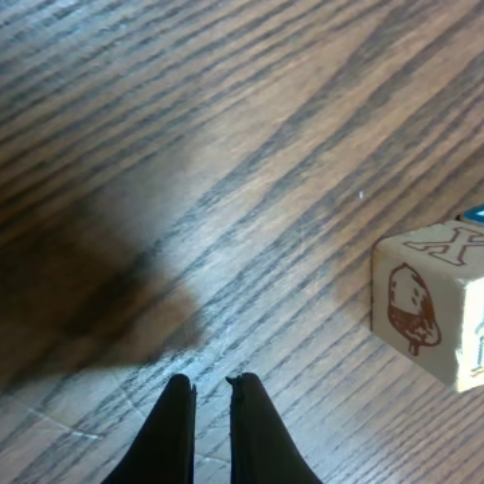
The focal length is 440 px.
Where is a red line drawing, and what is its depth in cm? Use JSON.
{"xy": [410, 300], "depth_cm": 10.9}
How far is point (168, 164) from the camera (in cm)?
9.3
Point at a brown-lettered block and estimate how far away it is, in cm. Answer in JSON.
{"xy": [464, 281], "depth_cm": 9.3}
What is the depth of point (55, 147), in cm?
8.4
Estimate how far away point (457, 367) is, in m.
0.099
